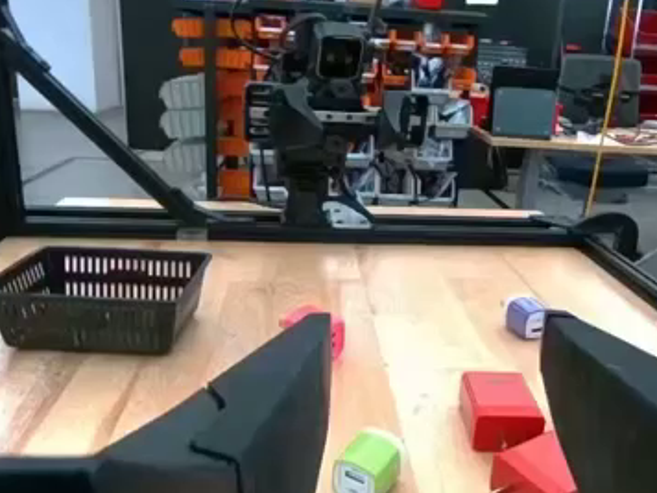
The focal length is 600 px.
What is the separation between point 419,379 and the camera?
1.510ft

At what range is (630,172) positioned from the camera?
9.410ft

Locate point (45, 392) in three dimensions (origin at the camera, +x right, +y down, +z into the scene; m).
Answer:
(-0.197, 0.102, 0.434)

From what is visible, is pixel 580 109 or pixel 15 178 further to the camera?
pixel 580 109

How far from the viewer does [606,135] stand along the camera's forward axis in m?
2.383

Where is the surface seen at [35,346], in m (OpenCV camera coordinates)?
(-0.226, 0.077, 0.483)

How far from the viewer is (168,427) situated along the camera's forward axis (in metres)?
0.065

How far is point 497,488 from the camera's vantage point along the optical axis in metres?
0.335

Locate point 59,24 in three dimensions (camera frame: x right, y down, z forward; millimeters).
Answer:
(-2176, -1808, 4996)

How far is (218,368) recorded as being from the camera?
47.1cm

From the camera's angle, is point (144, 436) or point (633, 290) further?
point (633, 290)

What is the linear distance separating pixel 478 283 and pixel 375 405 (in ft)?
0.890

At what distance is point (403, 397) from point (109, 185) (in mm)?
3457

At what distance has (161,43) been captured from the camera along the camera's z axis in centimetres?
465.8

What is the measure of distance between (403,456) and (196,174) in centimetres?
259.8

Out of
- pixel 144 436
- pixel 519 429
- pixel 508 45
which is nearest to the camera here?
pixel 144 436

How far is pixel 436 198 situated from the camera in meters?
2.401

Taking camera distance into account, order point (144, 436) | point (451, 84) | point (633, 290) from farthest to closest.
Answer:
point (451, 84) > point (633, 290) > point (144, 436)

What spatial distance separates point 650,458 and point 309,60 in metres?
0.594

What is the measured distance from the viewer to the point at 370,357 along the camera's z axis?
0.493 m

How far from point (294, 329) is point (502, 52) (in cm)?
455.6

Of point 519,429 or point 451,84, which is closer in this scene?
point 519,429

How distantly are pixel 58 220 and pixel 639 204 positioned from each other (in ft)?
12.241
